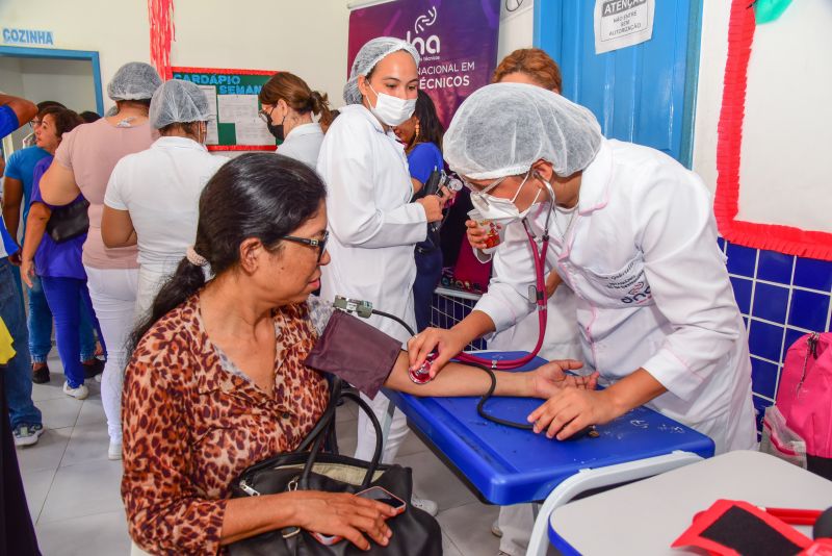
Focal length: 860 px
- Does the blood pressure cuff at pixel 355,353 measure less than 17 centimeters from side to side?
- Yes.
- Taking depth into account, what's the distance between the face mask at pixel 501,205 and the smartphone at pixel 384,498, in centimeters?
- Around 64.9 centimeters, point to point.
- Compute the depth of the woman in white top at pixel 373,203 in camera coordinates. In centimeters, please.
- It's about 257.3 centimeters away.
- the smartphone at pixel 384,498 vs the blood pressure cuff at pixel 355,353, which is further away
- the blood pressure cuff
